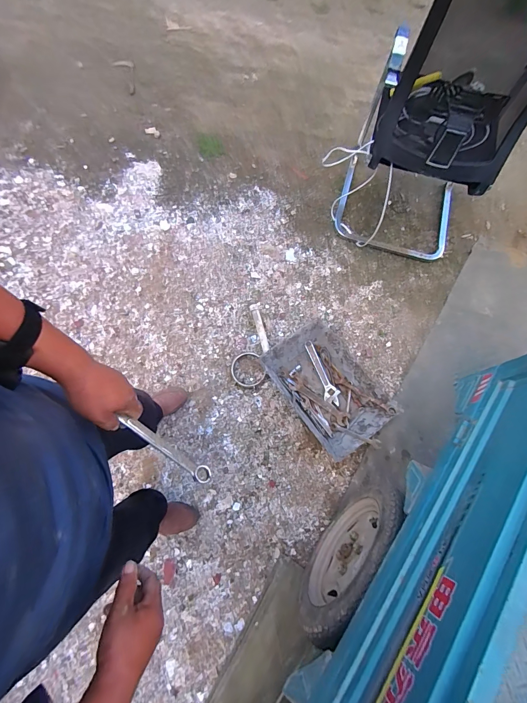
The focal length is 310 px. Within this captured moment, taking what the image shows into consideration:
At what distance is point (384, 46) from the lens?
1.724m

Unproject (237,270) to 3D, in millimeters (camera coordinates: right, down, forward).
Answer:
(-117, -370, 1419)

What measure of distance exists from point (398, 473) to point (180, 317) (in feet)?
3.519

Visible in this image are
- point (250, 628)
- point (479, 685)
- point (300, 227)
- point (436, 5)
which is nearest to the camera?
point (479, 685)

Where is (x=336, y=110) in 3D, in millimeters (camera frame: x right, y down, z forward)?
(393, -1304, 1687)

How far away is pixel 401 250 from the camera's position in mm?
1477

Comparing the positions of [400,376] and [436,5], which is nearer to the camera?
[436,5]

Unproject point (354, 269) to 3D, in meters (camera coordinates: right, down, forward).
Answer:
(0.418, -0.378, 1.434)

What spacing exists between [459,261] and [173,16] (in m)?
2.048

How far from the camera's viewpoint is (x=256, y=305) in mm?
1362

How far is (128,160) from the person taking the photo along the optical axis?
5.181 feet

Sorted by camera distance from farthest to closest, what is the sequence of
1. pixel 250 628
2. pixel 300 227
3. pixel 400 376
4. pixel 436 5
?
pixel 300 227 → pixel 400 376 → pixel 250 628 → pixel 436 5

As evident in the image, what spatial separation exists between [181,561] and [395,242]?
158.2cm

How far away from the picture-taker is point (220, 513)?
1.093m

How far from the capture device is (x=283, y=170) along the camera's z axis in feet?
5.079

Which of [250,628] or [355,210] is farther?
[355,210]

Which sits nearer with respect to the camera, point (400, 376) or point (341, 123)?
point (400, 376)

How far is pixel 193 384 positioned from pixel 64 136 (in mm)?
1506

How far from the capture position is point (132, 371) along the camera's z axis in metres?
1.262

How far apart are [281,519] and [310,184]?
149.0 centimetres

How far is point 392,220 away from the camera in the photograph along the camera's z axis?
150.5 centimetres

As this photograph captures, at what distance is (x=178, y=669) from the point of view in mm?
941

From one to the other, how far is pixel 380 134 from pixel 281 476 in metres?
1.295
